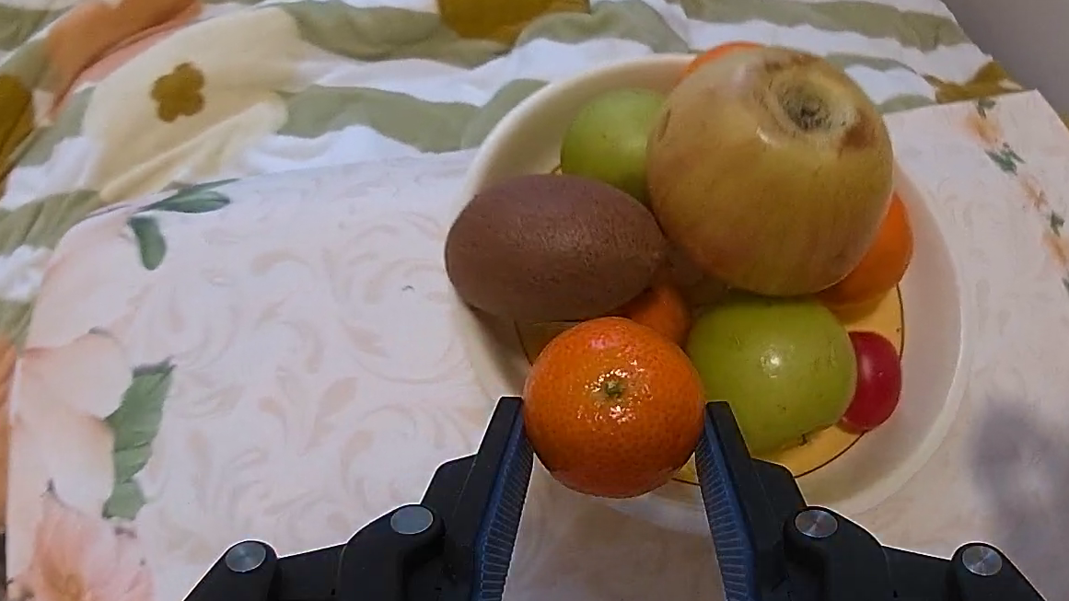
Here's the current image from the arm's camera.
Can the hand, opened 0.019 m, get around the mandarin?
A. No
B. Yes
A.

